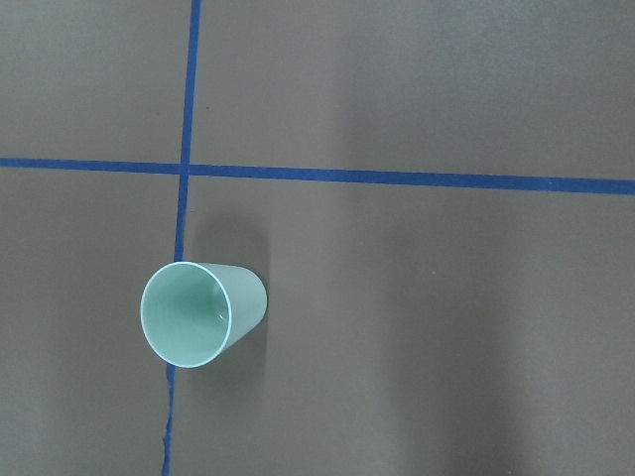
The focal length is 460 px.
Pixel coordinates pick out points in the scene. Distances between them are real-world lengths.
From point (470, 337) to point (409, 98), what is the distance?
0.19 m

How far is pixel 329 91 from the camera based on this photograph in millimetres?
378

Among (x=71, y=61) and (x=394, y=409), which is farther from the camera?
(x=71, y=61)

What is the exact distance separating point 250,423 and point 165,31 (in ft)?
1.21

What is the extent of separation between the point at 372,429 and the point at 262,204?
0.685 ft

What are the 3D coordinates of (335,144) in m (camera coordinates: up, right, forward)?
(0.076, 0.015, 0.378)

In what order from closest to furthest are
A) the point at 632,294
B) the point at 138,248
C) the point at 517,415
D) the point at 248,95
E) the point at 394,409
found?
the point at 632,294 < the point at 517,415 < the point at 394,409 < the point at 248,95 < the point at 138,248

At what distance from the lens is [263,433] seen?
40.3 centimetres

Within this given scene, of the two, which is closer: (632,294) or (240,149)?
(632,294)

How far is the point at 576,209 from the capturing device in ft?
1.06

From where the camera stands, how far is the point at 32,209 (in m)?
0.48

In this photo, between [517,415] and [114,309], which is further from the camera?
[114,309]

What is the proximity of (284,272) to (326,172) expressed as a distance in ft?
0.30

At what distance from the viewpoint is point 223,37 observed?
40.8 cm

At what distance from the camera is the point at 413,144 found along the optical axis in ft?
1.17

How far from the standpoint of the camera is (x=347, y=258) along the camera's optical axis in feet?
1.24

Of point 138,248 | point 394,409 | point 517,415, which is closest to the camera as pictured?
point 517,415

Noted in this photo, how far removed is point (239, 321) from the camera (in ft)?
1.09

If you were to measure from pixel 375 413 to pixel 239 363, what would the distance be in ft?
0.41

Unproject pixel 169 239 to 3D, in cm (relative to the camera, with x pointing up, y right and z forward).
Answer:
(-0.3, -14.0, 43.1)

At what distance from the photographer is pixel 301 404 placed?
391mm

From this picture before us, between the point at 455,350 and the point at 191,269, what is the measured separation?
0.21 meters

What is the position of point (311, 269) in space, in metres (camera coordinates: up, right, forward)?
(-0.028, -0.006, 0.387)
